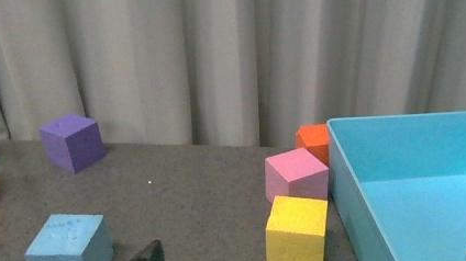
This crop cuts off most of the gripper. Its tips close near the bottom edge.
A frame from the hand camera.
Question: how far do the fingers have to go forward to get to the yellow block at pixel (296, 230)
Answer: 258 mm.

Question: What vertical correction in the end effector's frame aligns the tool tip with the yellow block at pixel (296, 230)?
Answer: Down 209 mm.

